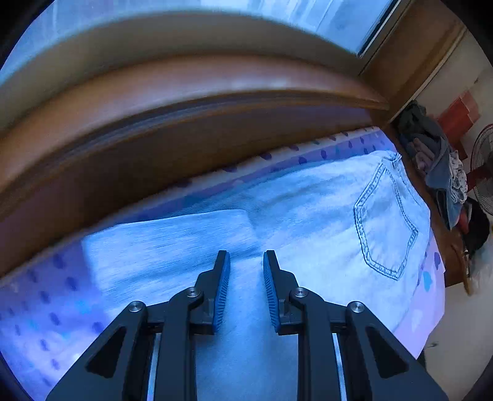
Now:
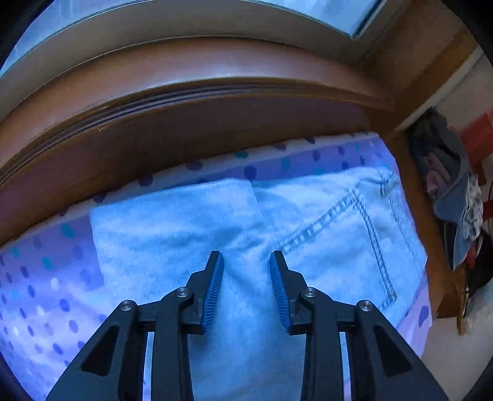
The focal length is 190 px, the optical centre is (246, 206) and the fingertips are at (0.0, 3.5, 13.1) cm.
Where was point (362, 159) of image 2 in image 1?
[365, 149]
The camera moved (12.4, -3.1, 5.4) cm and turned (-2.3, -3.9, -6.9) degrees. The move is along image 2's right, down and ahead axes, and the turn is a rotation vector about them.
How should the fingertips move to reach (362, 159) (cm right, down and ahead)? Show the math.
Match in image 1: (365, 149)
Lens distortion: too large to triangulate
Estimated depth ≈ 21.8 cm
Right of the camera ≈ 15.8 cm
Down from the camera ≈ -6.4 cm
Offset = (right, down, depth) - fingertips = (15.8, -6.4, 21.8) - (0.0, 3.5, 13.1) = (15.8, -9.9, 8.7) cm
Is that point where the fingertips would close? no
